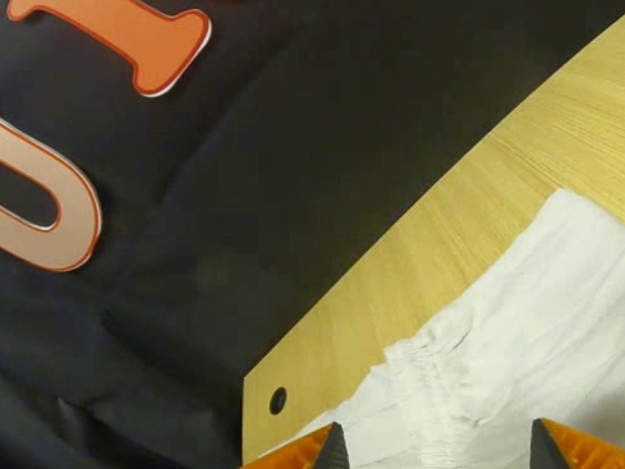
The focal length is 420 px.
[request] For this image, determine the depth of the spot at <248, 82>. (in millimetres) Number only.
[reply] 446
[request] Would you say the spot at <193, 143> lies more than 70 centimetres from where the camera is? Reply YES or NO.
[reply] NO
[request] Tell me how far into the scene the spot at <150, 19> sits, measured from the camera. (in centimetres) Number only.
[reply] 37.4
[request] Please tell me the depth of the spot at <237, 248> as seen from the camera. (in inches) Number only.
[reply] 24.4
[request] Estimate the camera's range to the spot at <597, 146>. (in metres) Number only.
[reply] 0.349
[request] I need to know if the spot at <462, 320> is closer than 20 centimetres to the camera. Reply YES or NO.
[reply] NO
